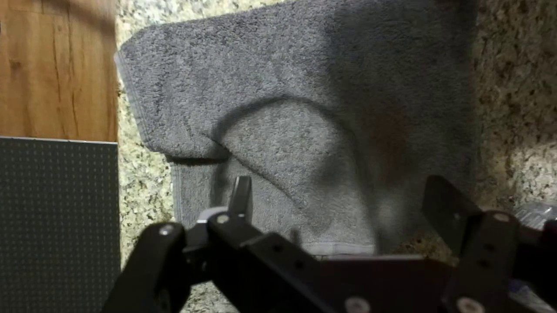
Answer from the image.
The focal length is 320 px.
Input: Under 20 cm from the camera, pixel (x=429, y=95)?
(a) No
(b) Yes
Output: (a) No
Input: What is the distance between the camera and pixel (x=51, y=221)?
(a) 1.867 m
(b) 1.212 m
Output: (b) 1.212 m
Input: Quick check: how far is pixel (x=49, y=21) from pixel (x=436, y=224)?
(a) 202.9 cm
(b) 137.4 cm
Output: (b) 137.4 cm
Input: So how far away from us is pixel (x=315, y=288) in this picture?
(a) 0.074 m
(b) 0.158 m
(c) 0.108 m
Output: (a) 0.074 m
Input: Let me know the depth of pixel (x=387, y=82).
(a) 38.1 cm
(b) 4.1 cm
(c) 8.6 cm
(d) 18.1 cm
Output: (a) 38.1 cm
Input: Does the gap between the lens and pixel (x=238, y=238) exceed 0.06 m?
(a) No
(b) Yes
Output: (b) Yes
